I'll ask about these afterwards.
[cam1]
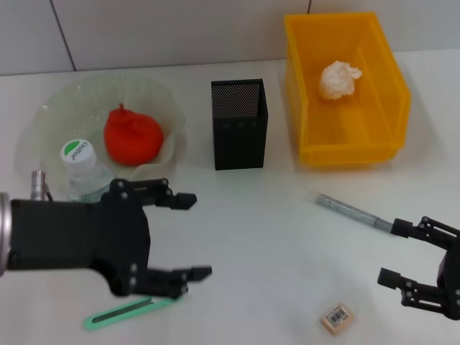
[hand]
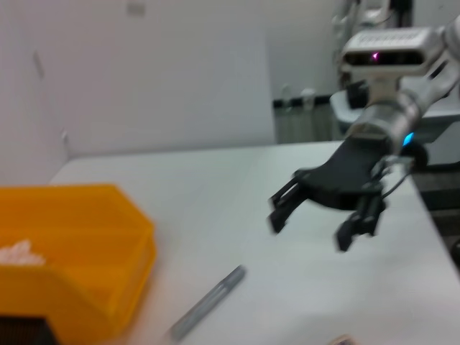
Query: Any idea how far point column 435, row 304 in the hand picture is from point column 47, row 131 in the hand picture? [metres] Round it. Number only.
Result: 0.66
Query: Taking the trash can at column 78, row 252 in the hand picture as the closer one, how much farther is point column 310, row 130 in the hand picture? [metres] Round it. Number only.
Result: 1.83
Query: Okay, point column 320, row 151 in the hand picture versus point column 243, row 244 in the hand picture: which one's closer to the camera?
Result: point column 243, row 244 in the hand picture
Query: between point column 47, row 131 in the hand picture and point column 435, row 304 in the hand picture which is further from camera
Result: point column 47, row 131 in the hand picture
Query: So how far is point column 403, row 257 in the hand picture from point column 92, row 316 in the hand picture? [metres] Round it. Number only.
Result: 0.34
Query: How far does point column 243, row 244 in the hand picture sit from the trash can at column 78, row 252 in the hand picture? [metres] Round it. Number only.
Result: 0.20
